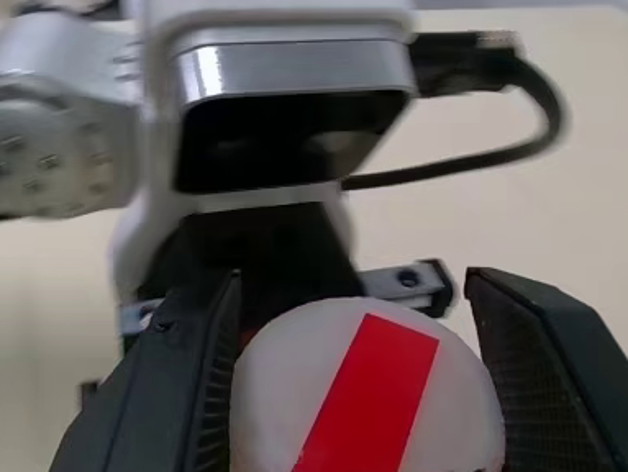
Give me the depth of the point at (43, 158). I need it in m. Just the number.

0.181

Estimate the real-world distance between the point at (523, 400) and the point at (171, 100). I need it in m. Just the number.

0.069

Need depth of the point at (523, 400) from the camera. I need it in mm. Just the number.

82

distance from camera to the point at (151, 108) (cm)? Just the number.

11.2

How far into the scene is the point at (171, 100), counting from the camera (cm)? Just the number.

10.4

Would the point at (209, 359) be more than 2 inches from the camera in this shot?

yes

